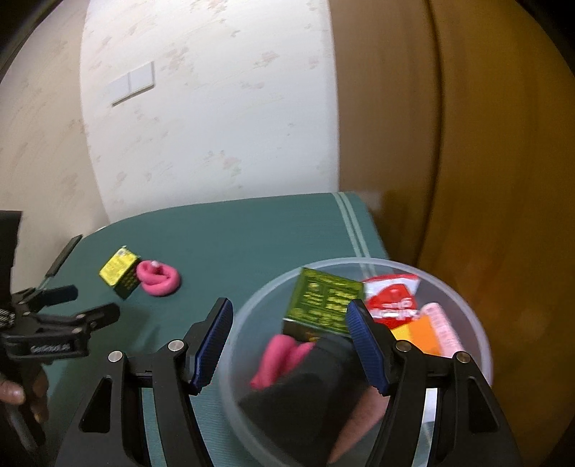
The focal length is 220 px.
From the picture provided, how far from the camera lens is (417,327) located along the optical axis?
0.463 ft

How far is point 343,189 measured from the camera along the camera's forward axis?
22.25 inches

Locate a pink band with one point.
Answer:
(280, 359)

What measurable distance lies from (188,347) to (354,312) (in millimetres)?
77

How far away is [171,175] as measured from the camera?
1.891ft

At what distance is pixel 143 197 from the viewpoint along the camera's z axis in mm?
600

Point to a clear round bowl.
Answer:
(478, 323)

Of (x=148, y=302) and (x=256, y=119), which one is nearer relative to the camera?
(x=148, y=302)

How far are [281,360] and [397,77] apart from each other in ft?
1.139

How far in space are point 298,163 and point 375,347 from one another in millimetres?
583

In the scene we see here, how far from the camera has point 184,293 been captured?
25.5cm

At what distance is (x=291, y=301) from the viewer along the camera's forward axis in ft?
0.578

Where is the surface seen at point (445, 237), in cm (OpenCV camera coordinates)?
(16.6, -0.6, 19.2)

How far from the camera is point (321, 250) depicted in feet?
0.939

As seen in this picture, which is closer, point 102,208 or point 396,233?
point 396,233

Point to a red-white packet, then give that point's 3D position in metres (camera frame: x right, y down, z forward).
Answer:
[391,298], at (0.096, 0.051, 0.186)

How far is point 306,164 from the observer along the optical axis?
0.597 m

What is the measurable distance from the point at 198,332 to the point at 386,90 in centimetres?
35.6

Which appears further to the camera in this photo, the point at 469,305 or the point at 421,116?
the point at 421,116

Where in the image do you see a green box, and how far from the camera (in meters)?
[323,304], 0.178 meters

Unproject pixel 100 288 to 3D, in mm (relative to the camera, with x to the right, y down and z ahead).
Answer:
(-309, 74, 260)
